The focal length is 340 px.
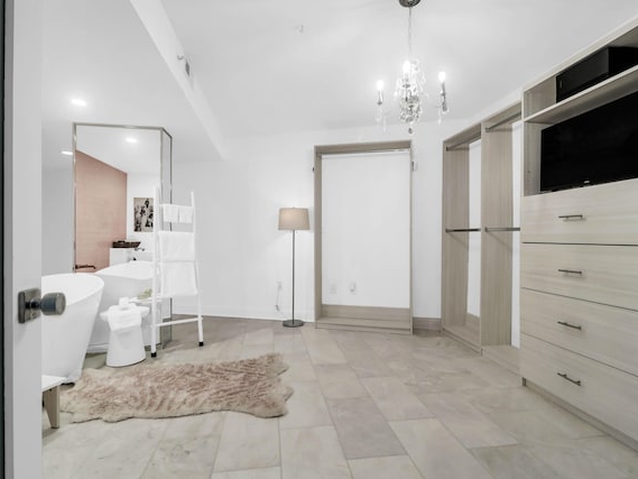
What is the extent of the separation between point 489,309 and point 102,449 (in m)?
2.96

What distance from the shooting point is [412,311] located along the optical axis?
3.68 m

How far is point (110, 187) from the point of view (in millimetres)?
3367

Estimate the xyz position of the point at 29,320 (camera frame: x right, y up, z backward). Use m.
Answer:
(-0.57, -0.16, -0.67)

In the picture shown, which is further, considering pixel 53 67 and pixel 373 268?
pixel 373 268

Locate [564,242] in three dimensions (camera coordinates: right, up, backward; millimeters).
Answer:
(1482, -21, -2027)

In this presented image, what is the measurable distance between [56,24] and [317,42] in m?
1.64

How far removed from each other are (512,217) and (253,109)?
2.86m

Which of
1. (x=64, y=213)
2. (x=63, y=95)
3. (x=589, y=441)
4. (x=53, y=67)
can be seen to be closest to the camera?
(x=589, y=441)

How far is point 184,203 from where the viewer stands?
4.78 metres

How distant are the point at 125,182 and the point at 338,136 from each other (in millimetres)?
2455

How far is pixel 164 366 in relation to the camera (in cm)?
276

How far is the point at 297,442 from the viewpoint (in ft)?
5.66

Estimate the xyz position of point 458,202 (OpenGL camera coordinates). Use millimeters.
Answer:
(1550, 412, -3746)

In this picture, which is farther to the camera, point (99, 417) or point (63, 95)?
point (63, 95)

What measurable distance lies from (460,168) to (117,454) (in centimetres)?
379

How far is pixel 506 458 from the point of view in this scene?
1593 millimetres

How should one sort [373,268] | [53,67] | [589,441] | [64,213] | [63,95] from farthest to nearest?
1. [64,213]
2. [373,268]
3. [63,95]
4. [53,67]
5. [589,441]

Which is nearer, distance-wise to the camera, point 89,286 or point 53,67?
point 53,67

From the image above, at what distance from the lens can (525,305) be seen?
2.32 m

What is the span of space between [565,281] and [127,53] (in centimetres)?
297

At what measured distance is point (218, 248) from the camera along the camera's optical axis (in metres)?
4.60

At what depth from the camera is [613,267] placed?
172 cm
